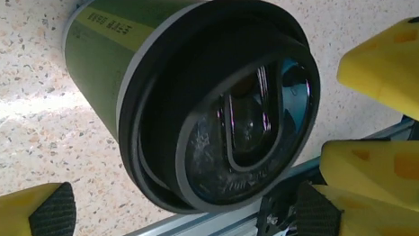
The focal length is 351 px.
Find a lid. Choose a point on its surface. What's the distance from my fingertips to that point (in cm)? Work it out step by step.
Where the fingertips would meet: pixel (185, 201), depth ≈ 9.3 cm
Lid: pixel (221, 118), depth ≈ 11.7 cm
Forward = object depth - fingertip depth = 11.7 - 9.3 = 2.4 cm
Right of the fingertips ≈ 1.2 cm
Down from the fingertips ≈ -1.9 cm
Distance = sqrt(forward^2 + right^2 + down^2) = sqrt(2.4^2 + 1.2^2 + (-1.9)^2) = 3.3 cm
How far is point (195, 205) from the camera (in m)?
0.121
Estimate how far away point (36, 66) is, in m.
0.200
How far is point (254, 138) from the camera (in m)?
0.135
